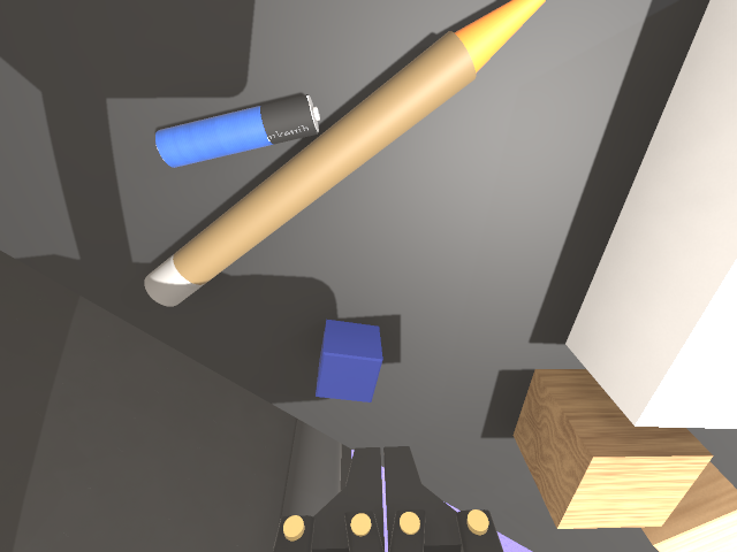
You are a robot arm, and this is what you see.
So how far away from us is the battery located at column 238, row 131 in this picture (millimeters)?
98 mm.

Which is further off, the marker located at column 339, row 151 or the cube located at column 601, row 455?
The cube.

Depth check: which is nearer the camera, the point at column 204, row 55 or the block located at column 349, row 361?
The point at column 204, row 55.

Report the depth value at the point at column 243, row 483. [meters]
0.489 m.

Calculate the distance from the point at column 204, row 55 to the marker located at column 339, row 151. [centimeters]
4.5 cm.

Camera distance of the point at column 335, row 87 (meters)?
0.103 m.

